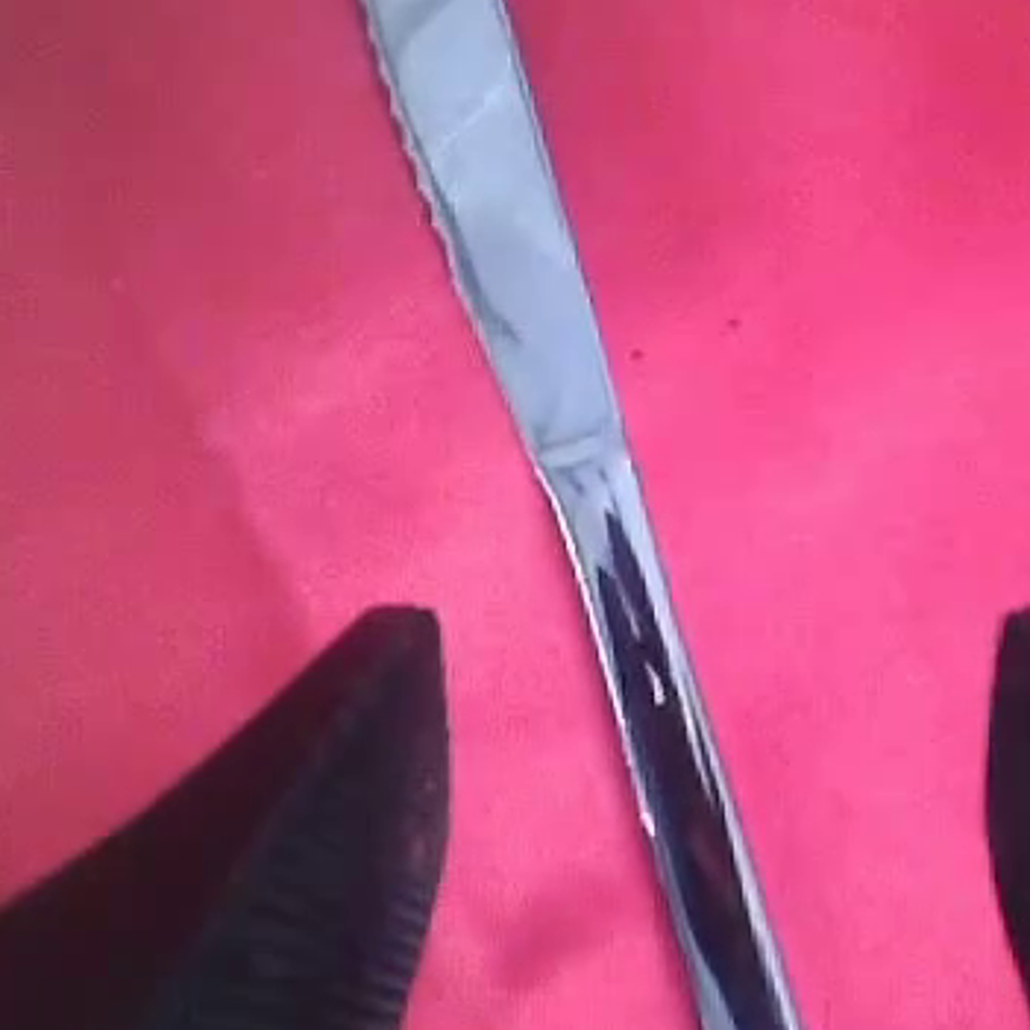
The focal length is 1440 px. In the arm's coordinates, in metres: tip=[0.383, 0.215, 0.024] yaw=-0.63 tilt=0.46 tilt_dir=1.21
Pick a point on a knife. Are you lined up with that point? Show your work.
Knife: at (517, 280)
Where the gripper would land: (767, 646)
Offset right in the image: about -0.029 m
Offset up in the image: about 0.040 m
Image right, in the arm's axes = (cos(yaw), sin(yaw)) = (cos(-0.63), sin(-0.63)) = (0.808, -0.589)
Image up, in the arm's axes = (-sin(yaw), cos(yaw)) = (0.589, 0.808)
Move = offset right * image right + offset up * image up = -0.029 * (0.808, -0.589) + 0.040 * (0.589, 0.808) = (0.000, 0.049) m
Target = tip + move = (0.383, 0.215) + (0.000, 0.049) = (0.383, 0.264) m
Length of the move = sqrt(0.000^2 + 0.049^2) = 0.049 m
Lined up (within 0.02 m)? 0.049 >= 0.02, so no
